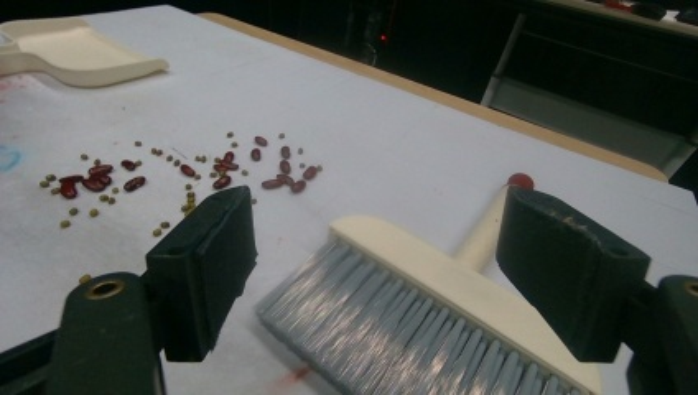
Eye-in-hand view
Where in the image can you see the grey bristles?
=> column 412, row 328
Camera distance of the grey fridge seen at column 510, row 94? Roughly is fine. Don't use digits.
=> Not in the image.
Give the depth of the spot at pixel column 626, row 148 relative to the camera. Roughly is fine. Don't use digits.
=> One hundred forty-six centimetres.
